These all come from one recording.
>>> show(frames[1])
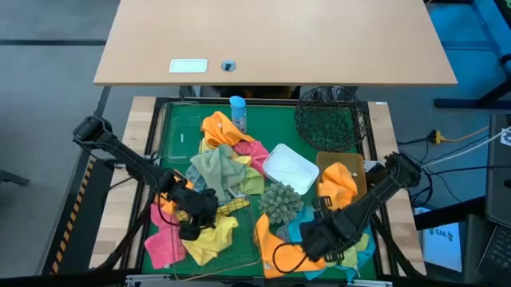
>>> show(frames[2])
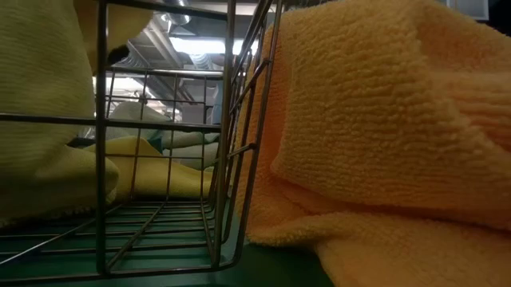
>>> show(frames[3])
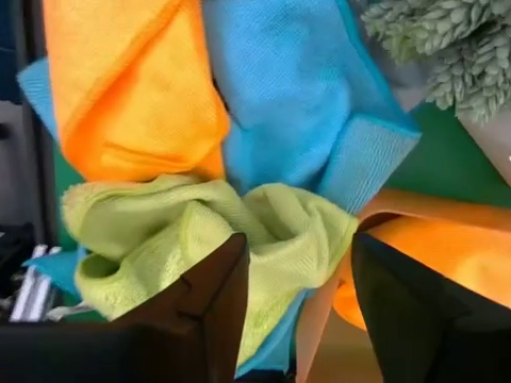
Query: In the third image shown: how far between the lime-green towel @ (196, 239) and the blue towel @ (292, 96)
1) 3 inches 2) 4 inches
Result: 2) 4 inches
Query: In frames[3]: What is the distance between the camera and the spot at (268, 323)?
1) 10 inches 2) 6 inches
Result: 1) 10 inches
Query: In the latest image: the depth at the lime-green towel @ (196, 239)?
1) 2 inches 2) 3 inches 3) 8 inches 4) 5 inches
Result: 3) 8 inches
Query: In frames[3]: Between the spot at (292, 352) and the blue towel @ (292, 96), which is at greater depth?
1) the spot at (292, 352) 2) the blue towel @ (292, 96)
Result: 1) the spot at (292, 352)
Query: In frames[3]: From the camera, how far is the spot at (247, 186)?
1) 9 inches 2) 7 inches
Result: 1) 9 inches
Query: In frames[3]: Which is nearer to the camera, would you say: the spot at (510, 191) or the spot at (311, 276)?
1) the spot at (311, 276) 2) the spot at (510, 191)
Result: 1) the spot at (311, 276)
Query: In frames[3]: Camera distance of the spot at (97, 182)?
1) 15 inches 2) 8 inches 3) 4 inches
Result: 2) 8 inches
